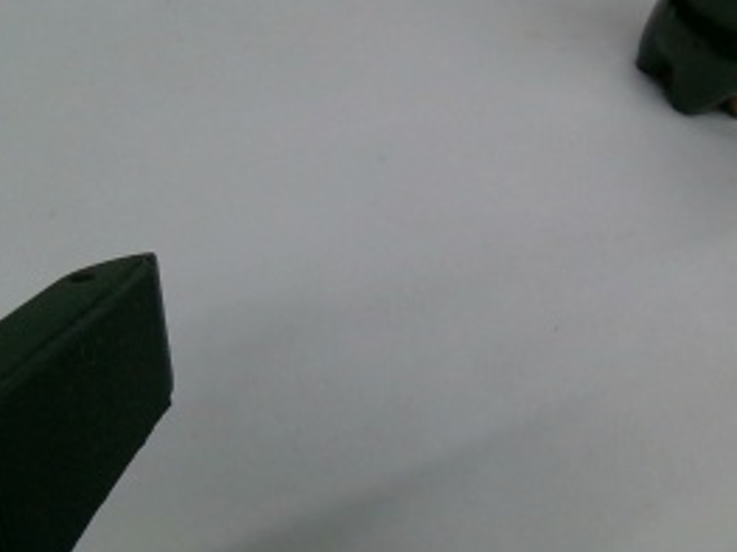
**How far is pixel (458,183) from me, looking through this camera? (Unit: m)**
0.200 metres

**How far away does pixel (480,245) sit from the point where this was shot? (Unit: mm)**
188 millimetres

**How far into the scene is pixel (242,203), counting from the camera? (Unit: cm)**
18.3 centimetres

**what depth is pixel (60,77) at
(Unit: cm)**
19.8 centimetres

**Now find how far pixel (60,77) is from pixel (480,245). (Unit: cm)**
14.2 centimetres

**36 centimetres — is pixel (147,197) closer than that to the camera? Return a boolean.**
true

